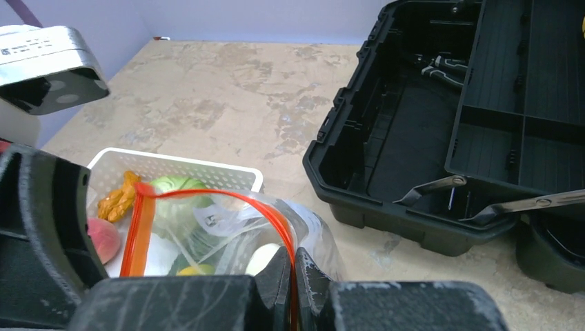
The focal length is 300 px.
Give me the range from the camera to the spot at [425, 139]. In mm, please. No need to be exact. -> 469 mm
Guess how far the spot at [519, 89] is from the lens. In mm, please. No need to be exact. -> 322 mm
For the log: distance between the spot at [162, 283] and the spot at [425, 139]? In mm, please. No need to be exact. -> 487 mm
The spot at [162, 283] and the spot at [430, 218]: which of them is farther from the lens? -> the spot at [430, 218]
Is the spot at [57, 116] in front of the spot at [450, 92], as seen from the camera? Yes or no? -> no
